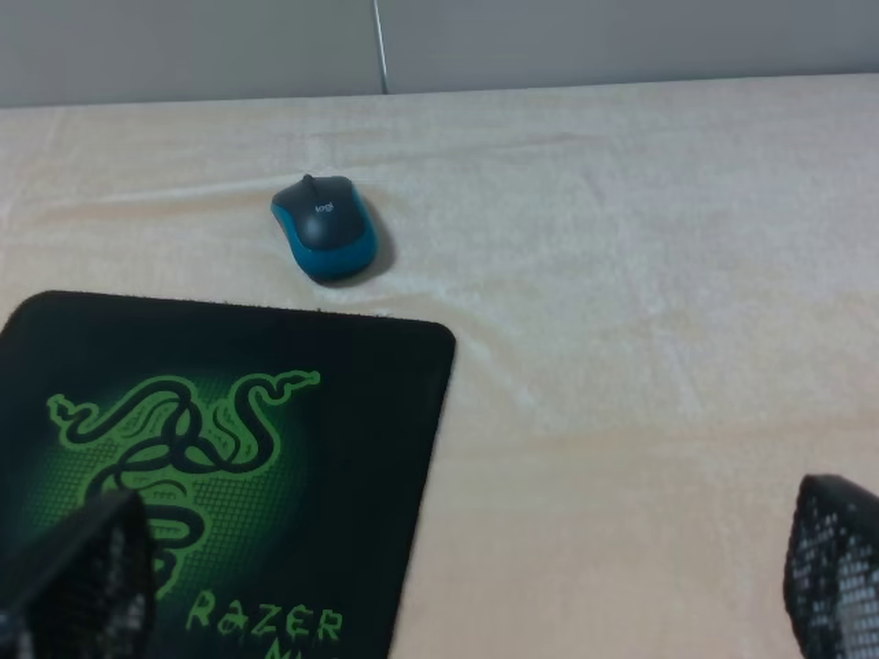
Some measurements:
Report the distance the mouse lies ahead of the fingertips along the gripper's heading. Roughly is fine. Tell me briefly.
Roughly 403 millimeters ahead of the tips.
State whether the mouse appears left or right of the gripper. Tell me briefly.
Going by the photo, left.
